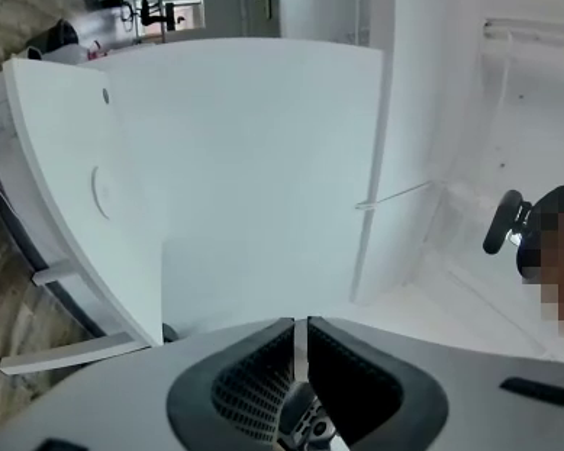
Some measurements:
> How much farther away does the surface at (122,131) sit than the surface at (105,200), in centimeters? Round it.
Approximately 23 centimeters.
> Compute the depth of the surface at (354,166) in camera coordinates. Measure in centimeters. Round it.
Approximately 134 centimeters.
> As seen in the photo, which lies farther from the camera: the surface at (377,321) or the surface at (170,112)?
The surface at (377,321).
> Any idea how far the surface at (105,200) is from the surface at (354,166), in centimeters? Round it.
Approximately 130 centimeters.
